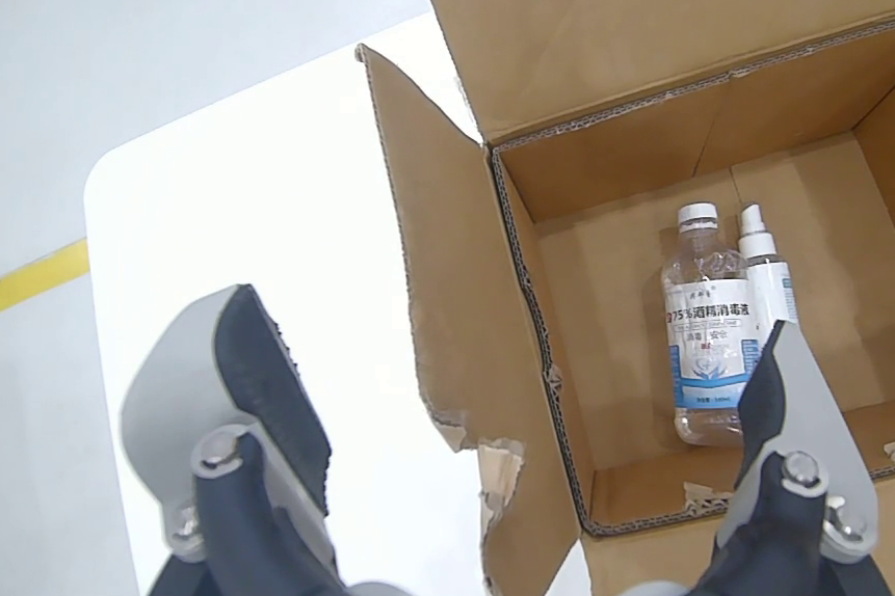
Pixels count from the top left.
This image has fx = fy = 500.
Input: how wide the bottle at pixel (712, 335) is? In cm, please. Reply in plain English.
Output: 6.0 cm
